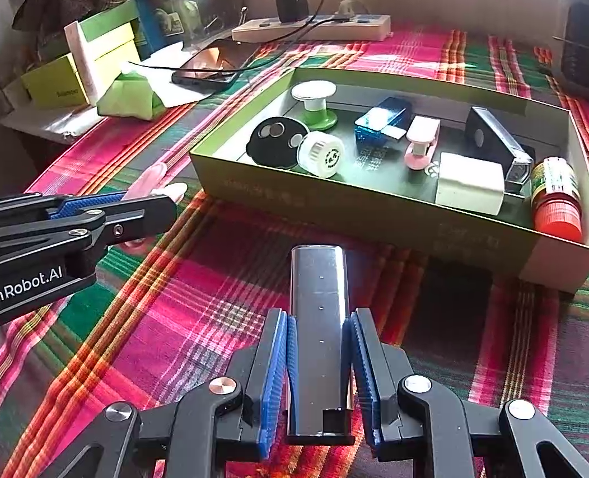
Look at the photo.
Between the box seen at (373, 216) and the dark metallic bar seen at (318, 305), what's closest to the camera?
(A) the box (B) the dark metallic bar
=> (B) the dark metallic bar
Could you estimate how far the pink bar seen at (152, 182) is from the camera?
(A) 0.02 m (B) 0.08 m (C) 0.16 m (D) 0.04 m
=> (C) 0.16 m
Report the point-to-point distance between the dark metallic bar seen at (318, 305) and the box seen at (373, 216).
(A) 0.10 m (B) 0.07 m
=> (B) 0.07 m
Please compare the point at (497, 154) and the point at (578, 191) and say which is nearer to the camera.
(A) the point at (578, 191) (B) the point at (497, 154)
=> (A) the point at (578, 191)
